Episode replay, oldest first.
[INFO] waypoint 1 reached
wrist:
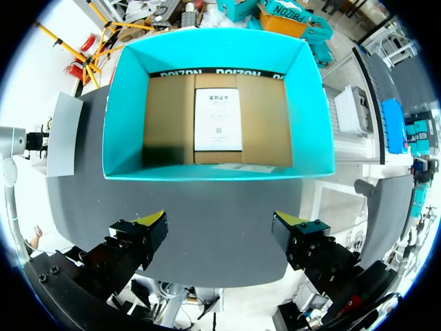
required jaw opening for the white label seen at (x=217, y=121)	11.4 cm.
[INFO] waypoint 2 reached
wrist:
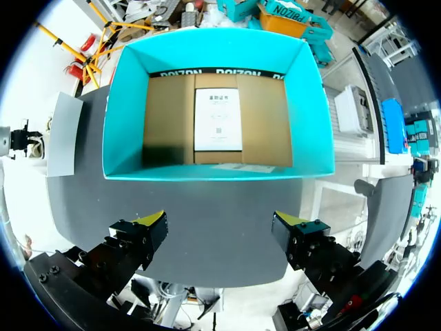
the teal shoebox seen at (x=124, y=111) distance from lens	24.8 cm.
